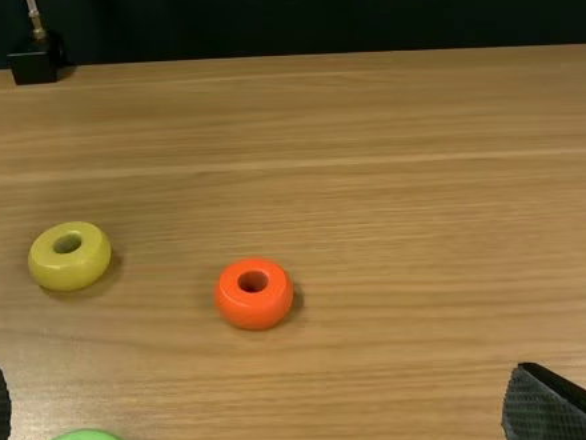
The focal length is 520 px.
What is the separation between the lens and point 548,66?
57.1cm

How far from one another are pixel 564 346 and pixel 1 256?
0.340m

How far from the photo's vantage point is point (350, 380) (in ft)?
0.865

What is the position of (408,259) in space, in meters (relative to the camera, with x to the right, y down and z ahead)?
(0.072, 0.024, 0.332)

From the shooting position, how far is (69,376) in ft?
0.854

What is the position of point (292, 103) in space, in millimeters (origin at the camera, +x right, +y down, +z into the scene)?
(-1, -113, 501)

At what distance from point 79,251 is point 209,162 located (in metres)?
0.147

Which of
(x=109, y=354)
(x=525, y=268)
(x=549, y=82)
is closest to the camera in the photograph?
(x=109, y=354)

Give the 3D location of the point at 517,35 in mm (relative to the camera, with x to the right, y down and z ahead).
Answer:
(283, -234, 664)

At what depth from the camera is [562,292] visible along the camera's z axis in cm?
31.2

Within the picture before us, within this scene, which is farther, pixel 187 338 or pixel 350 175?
pixel 350 175

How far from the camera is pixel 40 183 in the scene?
15.56 inches

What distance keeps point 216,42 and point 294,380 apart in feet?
1.681

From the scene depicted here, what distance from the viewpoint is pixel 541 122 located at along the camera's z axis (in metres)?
0.473

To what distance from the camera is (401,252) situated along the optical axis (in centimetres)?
33.7

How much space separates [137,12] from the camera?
2.074 feet

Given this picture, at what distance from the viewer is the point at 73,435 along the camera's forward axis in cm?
21.5

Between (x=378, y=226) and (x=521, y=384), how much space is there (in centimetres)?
26.6

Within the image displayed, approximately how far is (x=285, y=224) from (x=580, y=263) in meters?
0.185

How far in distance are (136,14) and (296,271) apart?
471mm

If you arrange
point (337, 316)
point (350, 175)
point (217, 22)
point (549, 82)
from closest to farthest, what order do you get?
point (337, 316) → point (350, 175) → point (549, 82) → point (217, 22)

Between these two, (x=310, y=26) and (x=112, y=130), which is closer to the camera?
(x=112, y=130)
